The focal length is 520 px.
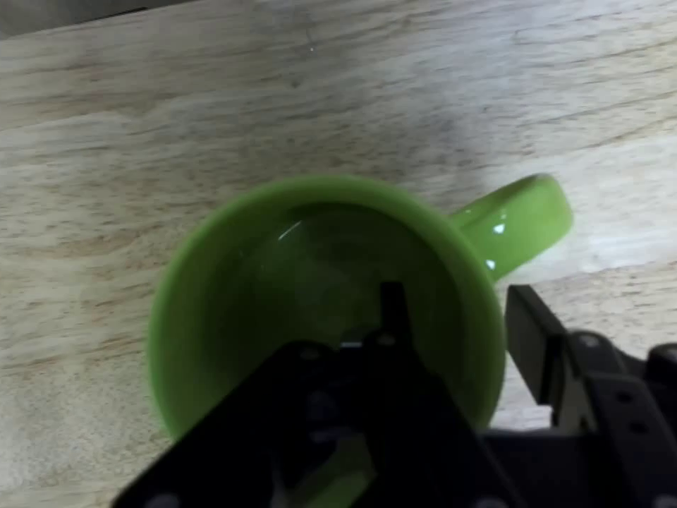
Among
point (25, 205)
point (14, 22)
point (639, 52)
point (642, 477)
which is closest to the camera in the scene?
point (642, 477)

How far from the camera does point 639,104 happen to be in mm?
204

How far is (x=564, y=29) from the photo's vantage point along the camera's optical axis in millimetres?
204

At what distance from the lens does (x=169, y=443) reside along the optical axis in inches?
8.93

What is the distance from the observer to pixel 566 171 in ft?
0.681

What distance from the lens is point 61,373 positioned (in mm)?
228

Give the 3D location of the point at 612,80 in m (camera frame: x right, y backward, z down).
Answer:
(0.111, -0.204, -0.070)

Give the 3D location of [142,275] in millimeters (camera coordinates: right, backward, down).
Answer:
(-82, -223, 9)

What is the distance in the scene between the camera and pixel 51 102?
0.221 meters

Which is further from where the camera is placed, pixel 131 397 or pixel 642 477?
pixel 131 397

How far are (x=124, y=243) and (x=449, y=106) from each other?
0.481 ft

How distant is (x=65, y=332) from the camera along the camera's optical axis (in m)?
0.227

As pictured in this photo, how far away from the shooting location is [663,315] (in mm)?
208

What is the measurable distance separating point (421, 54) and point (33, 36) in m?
0.159

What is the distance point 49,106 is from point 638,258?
25.2cm

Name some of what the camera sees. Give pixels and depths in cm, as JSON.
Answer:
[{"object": "cup", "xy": [335, 247], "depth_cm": 21.1}]

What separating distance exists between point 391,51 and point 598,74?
0.084 meters

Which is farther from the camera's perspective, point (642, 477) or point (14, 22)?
point (14, 22)
